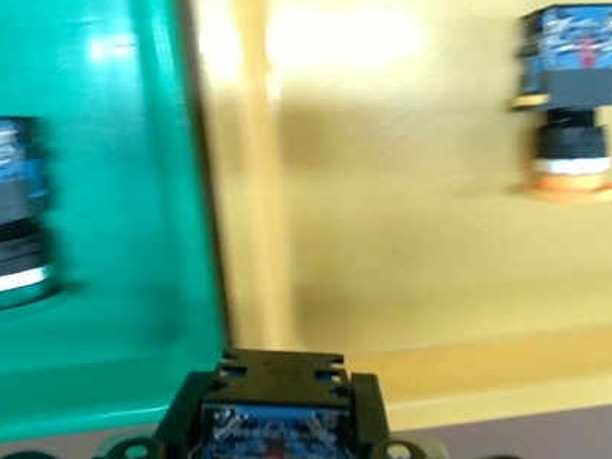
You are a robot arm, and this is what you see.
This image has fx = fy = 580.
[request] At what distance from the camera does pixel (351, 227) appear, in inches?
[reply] Around 10.2 in.
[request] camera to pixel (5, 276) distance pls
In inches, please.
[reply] Around 9.0 in.
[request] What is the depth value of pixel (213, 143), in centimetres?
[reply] Around 22.0 cm.
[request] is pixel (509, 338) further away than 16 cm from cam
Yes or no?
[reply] Yes.
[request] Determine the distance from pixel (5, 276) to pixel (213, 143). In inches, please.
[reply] Around 3.8 in.
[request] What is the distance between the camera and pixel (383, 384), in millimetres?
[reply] Around 261 mm.
